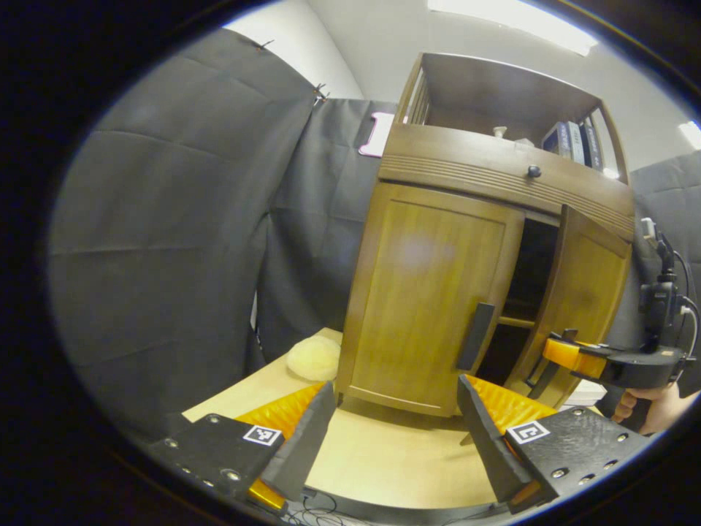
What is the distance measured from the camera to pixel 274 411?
0.08 metres

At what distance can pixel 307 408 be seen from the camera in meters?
0.09

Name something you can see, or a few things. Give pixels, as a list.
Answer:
- pale wall (277,36)
- bright strip light (510,14)
- light wooden table (393,456)

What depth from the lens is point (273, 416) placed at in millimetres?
79

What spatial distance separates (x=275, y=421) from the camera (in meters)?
0.07
